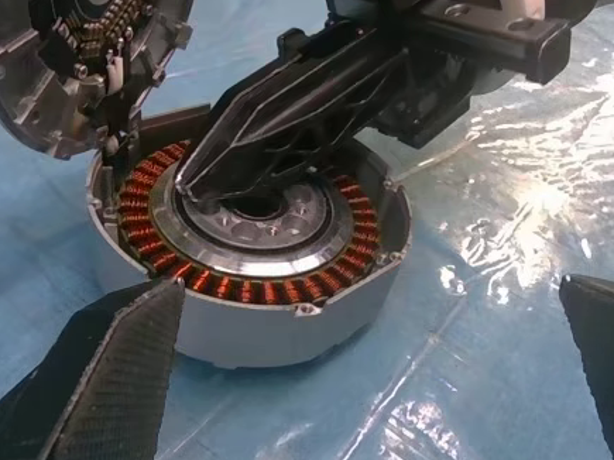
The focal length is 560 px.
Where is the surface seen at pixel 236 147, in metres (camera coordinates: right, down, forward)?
(-0.019, -0.022, 0.152)

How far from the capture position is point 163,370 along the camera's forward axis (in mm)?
91

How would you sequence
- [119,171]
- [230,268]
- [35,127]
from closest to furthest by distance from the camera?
[35,127]
[230,268]
[119,171]

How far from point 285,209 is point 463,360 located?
75 millimetres

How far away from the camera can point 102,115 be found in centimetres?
15.0

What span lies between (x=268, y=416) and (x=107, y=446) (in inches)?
3.24

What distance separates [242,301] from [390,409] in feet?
0.18

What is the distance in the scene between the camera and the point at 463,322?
189 millimetres

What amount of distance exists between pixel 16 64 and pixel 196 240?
0.194 feet

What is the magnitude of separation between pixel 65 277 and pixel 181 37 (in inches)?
3.25

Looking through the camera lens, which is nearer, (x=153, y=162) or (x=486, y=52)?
(x=486, y=52)

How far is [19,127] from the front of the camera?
0.387 ft

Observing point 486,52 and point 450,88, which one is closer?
point 486,52

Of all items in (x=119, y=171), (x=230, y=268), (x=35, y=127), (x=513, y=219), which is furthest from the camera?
(x=513, y=219)

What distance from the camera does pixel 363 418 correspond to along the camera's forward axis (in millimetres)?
152

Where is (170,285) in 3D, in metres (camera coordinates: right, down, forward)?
(-0.023, 0.010, 0.094)

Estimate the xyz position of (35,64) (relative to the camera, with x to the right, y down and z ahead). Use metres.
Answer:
(-0.057, -0.035, 0.117)

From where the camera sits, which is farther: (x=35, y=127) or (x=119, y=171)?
(x=119, y=171)

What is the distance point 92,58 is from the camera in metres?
0.14

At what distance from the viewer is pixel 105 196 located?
0.503ft

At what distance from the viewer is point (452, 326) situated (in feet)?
0.61

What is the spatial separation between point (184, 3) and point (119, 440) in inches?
5.47

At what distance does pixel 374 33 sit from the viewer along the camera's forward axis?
6.33 inches
